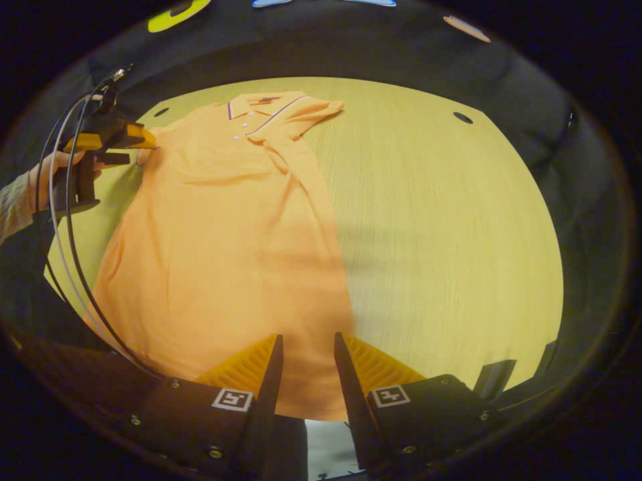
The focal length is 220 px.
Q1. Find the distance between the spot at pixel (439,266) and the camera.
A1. Along the camera's viewing axis, the spot at pixel (439,266) is 19.4 centimeters out.

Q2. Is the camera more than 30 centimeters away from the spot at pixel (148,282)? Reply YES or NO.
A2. NO

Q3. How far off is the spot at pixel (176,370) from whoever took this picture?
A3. From the lens, the spot at pixel (176,370) is about 13.7 centimeters away.

